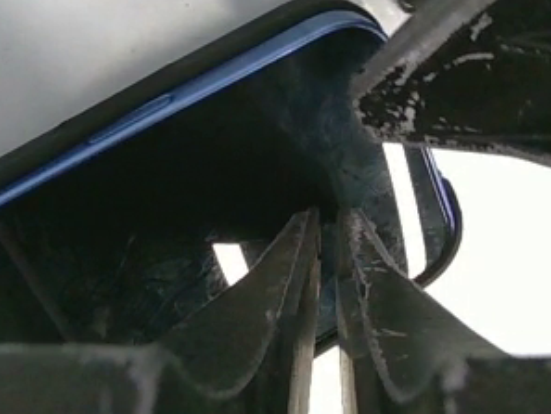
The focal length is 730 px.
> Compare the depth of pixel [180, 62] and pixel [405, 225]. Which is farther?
pixel [405, 225]
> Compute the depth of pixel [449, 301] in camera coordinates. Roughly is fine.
191 millimetres
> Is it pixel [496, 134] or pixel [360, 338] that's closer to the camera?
pixel [360, 338]
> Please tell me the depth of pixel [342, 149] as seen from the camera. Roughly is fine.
151 millimetres
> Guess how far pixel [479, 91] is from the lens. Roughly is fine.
107 millimetres
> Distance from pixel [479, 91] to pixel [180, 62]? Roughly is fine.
62 millimetres
